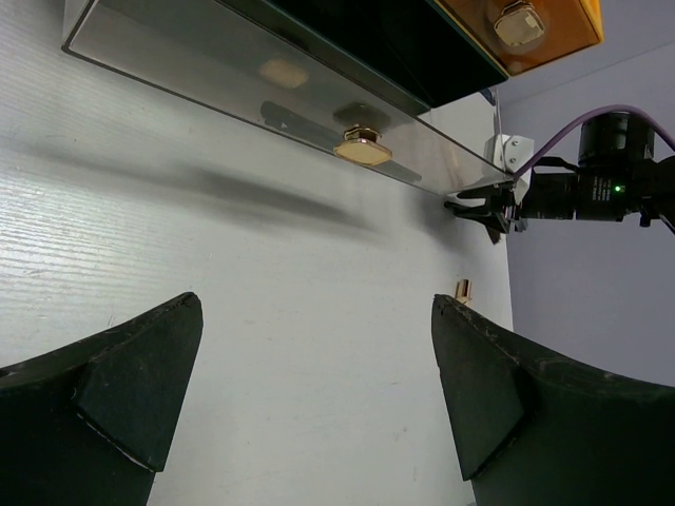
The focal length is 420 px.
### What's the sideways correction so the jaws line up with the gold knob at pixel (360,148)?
For the gold knob at pixel (360,148): 23 millimeters to the right.

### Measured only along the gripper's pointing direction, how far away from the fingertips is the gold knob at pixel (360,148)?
134 millimeters along the approach axis.

